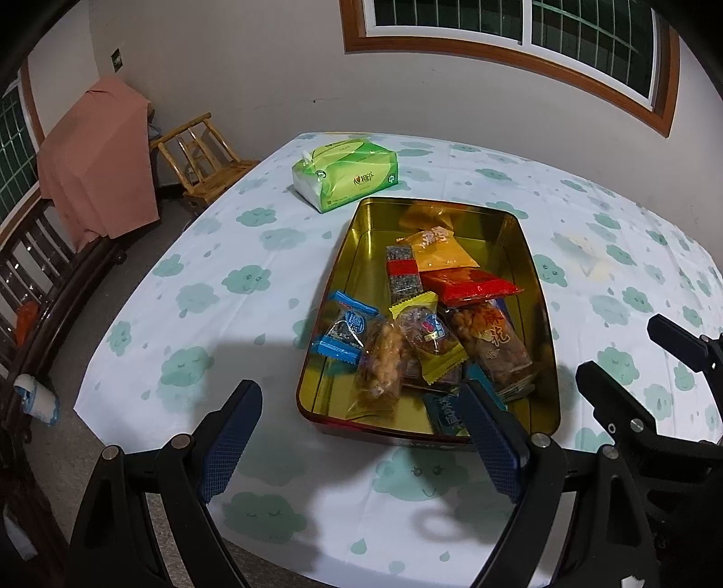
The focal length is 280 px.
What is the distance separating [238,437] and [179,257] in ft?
1.195

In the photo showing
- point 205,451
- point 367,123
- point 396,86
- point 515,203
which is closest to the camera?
point 205,451

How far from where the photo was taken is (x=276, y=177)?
453mm

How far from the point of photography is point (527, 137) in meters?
0.873

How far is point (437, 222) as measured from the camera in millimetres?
298

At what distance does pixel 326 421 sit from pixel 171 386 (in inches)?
7.06

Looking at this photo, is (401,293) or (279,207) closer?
(401,293)

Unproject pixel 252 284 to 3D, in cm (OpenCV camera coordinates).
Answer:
(-12.0, -2.6, 29.5)

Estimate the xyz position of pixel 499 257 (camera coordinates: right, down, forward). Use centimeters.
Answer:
(16.1, -5.8, 29.1)

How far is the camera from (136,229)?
167.3 centimetres

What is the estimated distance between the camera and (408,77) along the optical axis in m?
0.860

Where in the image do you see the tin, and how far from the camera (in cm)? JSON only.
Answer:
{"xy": [537, 289], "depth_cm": 20.0}

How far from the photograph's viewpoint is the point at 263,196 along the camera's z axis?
414 mm

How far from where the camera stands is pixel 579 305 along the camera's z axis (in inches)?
9.55

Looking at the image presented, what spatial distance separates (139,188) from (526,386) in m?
2.146

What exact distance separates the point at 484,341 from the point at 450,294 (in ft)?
0.143

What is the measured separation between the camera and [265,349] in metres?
0.243

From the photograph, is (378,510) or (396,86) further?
(396,86)
